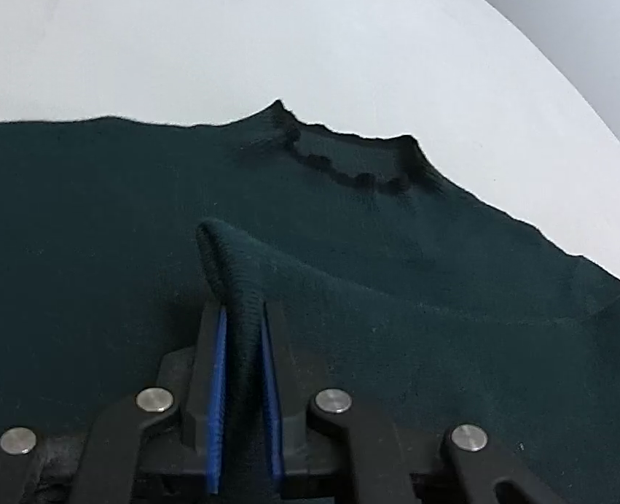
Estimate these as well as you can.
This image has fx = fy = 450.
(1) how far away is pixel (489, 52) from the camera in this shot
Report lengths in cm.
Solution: ~59.4 cm
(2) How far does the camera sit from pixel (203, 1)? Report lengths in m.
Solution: ~0.329 m
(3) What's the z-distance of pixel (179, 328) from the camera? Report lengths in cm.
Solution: ~14.8 cm
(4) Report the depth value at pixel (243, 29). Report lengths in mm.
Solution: ~322 mm
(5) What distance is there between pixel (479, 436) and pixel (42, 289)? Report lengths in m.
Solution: ~0.139 m
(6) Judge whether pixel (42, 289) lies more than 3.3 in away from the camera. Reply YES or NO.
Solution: YES
